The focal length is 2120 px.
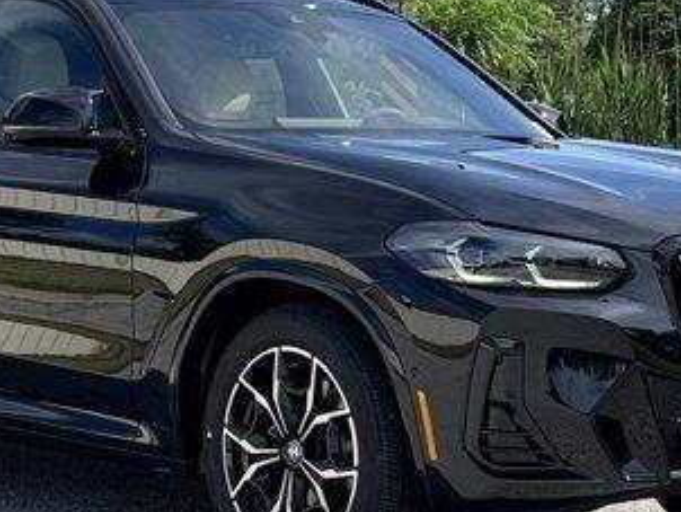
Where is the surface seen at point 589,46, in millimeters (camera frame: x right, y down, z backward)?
(3495, -2942, -29821)

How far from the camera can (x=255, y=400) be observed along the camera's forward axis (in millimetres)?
6035

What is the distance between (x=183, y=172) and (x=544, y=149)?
1182 mm

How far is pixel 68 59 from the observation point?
7002mm

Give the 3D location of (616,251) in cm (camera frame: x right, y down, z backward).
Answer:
(73, -1, -565)

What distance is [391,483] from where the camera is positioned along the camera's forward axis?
570 cm

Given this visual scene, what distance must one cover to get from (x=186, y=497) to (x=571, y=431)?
2.45 metres

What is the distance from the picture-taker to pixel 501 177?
5.94 metres

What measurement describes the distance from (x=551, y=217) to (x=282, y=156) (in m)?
0.88

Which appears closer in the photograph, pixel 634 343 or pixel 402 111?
pixel 634 343

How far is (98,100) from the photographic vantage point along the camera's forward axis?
6735mm

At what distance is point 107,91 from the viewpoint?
22.1 ft

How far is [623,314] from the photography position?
18.3ft

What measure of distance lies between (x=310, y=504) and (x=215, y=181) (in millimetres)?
996

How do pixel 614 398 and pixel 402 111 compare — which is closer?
pixel 614 398

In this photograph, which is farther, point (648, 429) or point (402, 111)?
point (402, 111)

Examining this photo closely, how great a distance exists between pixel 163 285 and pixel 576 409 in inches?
54.1

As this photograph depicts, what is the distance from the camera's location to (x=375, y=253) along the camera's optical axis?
5.72 metres

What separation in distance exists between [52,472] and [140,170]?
87.6 inches

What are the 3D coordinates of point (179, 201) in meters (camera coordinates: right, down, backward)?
(-0.48, -0.16, -6.28)

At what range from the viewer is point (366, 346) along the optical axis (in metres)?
5.82
